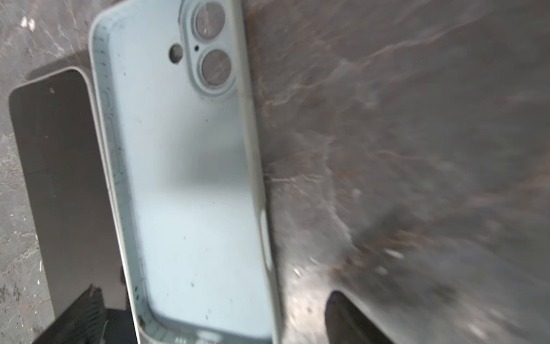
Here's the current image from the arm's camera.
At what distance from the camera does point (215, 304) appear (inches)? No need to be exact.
~5 in
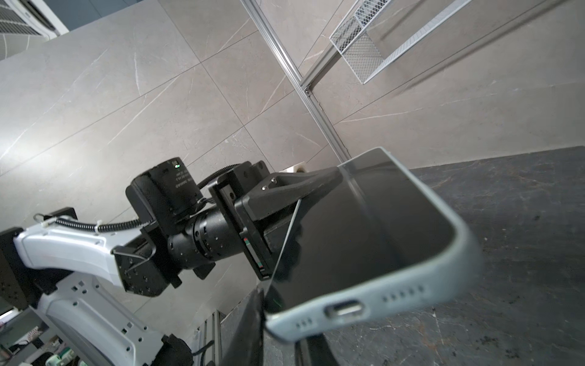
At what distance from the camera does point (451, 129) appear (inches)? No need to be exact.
~20 in
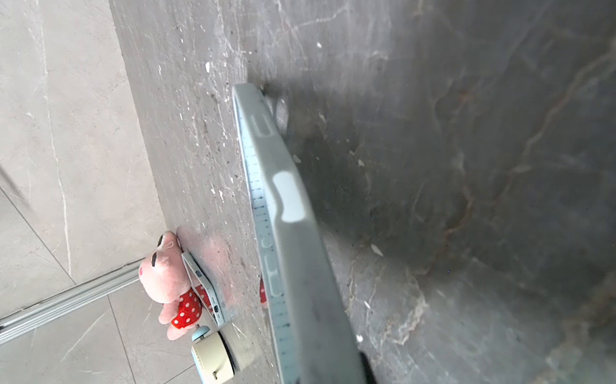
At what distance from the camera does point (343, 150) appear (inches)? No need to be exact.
~5 in
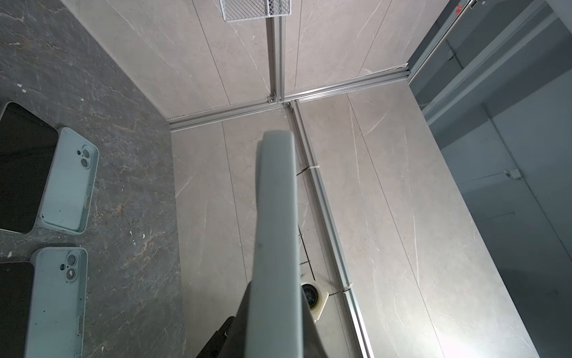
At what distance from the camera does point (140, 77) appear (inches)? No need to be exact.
~24 in
